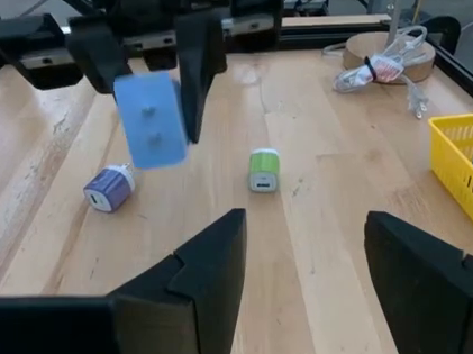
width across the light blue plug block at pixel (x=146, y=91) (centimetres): 2.9
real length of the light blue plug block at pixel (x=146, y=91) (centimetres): 4.5
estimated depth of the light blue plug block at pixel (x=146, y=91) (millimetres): 175
